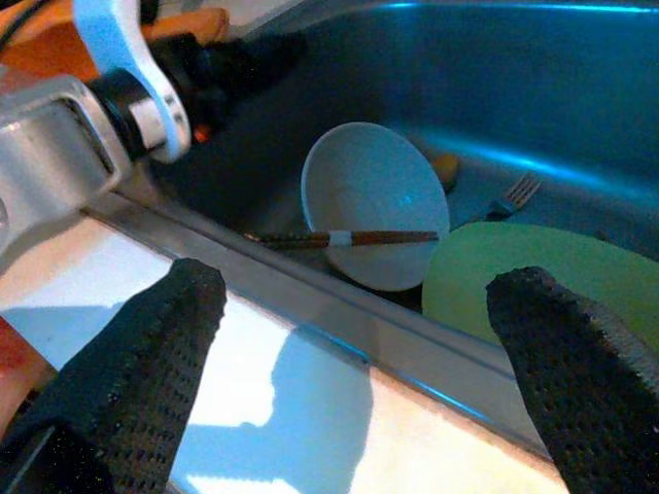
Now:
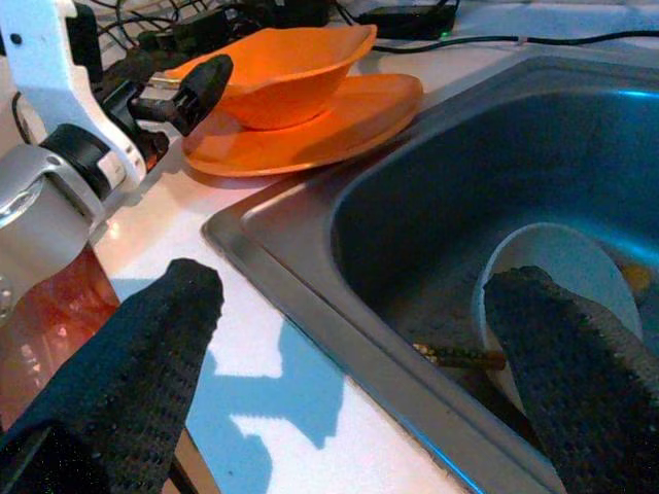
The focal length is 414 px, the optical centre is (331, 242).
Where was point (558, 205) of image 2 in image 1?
[380, 114]
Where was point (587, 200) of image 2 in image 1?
[400, 105]
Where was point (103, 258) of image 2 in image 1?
out of view
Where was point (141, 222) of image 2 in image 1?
out of view
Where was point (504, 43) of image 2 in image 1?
out of view
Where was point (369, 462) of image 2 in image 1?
hidden
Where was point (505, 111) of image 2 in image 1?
[311, 32]
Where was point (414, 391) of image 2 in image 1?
[207, 245]
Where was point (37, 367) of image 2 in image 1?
out of view
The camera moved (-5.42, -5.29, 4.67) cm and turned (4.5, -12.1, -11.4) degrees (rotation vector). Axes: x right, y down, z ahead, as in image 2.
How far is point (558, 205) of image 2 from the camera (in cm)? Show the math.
In image 1: (380, 114)
Lens distortion: small
Without the rotation = (380, 114) rotated by (-4.5, 12.1, 11.4) degrees = (492, 164)
Parallax in x = 492 - 558 = -66 px
Pixels from centre = 492 - 331 = 161 px
Depth = (focal length * move right - pixels from centre * move ahead) / parallax = (414 * (-5.42) - 161 * 4.67) / (-66) = (-2243.88 - 751.87) / (-66) = -2995.75 / (-66) = 45.4 cm
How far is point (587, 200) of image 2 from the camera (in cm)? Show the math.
In image 1: (400, 105)
Lens distortion: small
Without the rotation = (400, 105) rotated by (-4.5, 12.1, 11.4) degrees = (516, 158)
Parallax in x = 516 - 587 = -71 px
Pixels from centre = 516 - 331 = 185 px
Depth = (focal length * move right - pixels from centre * move ahead) / parallax = (414 * (-5.42) - 185 * 4.67) / (-71) = (-2243.88 - 863.95) / (-71) = -3107.83 / (-71) = 43.8 cm
